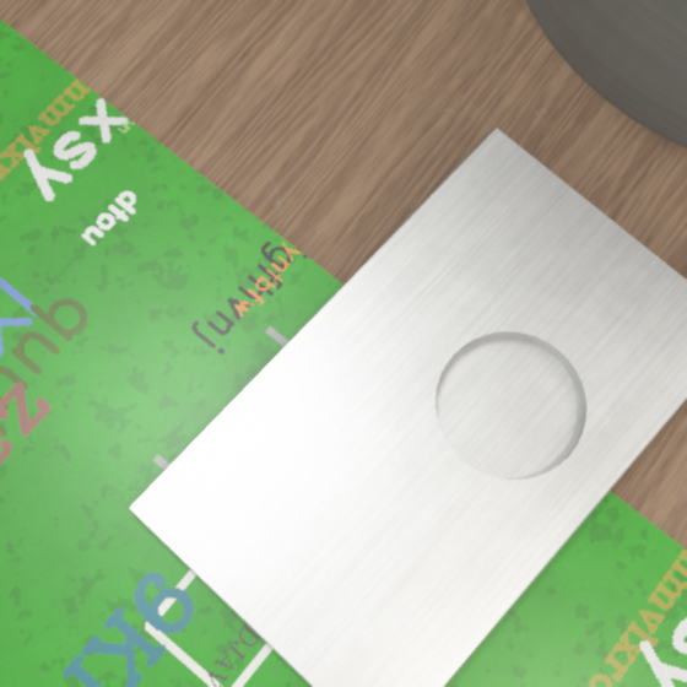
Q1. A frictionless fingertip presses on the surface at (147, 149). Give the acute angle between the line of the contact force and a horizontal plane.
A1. Roughly 90°.

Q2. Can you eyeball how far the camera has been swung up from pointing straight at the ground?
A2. Roughly 16°.

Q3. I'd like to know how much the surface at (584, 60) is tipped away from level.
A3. Roughly 85°.

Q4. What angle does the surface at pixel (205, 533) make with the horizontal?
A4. Roughly 0°.

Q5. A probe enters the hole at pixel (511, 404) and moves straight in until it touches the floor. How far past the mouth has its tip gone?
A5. Roughly 0.3 inches.

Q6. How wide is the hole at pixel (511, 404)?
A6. Roughly 2.1 inches.

